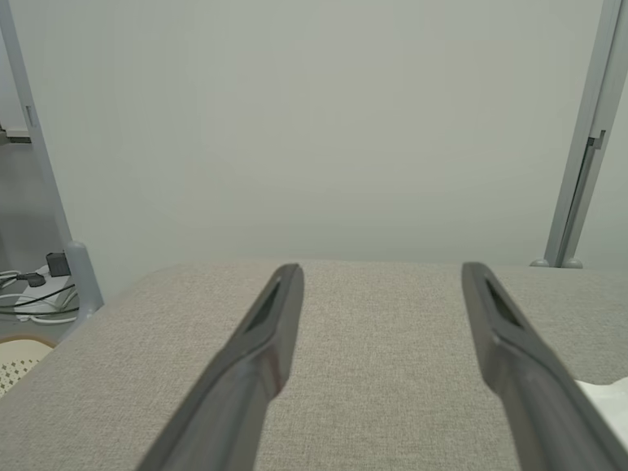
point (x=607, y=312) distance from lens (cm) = 35.4
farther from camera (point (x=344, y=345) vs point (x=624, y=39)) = point (x=624, y=39)
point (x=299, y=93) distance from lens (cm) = 70.8
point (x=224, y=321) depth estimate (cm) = 39.9
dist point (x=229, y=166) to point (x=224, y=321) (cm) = 44.5
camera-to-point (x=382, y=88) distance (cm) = 67.9
